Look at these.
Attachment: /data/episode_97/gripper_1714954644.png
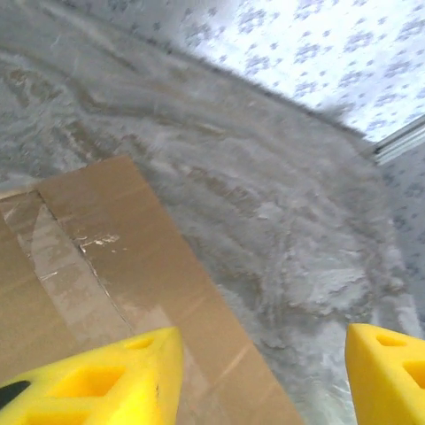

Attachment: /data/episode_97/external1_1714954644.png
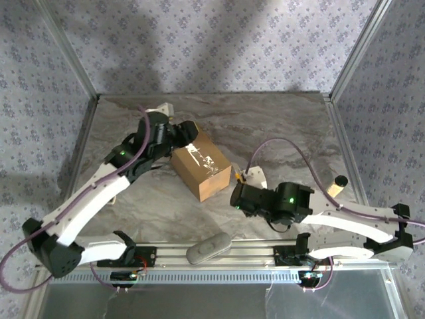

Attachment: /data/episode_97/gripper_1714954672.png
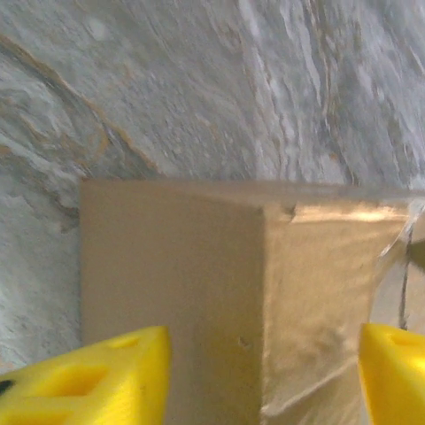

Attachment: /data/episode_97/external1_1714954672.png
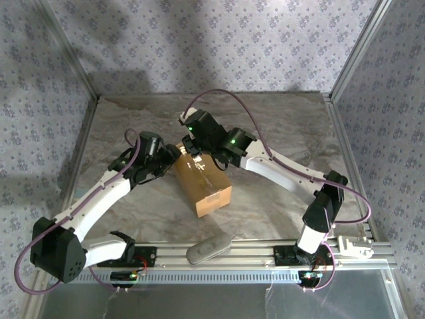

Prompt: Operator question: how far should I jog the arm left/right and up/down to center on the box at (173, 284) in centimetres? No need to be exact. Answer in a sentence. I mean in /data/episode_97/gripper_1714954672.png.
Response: It needs 3 centimetres to the left and 1 centimetre up.

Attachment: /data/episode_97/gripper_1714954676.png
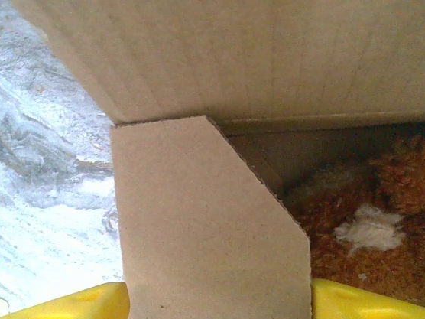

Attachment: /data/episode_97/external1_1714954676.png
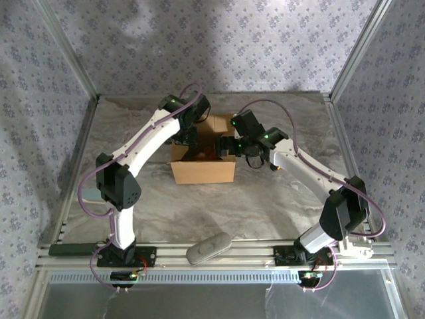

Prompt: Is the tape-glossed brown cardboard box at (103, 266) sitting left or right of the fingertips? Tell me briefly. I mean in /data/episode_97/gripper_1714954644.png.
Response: My answer: left.

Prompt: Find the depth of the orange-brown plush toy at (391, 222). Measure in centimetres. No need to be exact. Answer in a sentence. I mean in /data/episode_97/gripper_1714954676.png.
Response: I'd say 16 centimetres.

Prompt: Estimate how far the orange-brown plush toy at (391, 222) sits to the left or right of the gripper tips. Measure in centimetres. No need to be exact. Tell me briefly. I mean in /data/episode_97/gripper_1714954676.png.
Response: 9 centimetres to the right, more or less.

